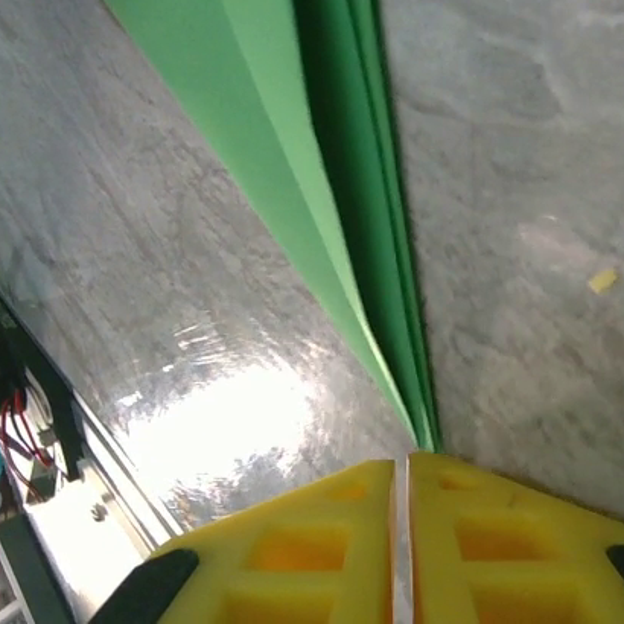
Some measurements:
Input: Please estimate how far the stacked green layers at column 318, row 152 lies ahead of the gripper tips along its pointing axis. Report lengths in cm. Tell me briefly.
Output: About 2.1 cm.
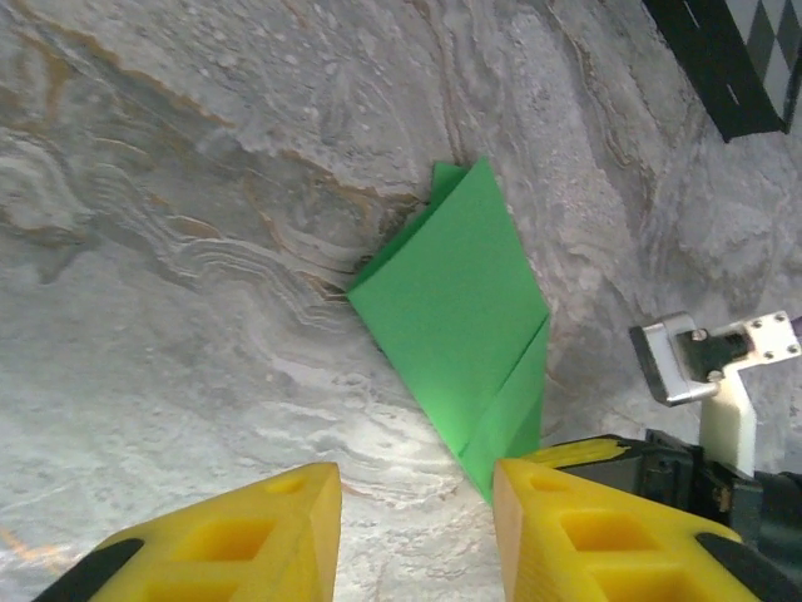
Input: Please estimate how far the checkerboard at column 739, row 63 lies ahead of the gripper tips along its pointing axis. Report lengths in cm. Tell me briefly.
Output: About 29.4 cm.
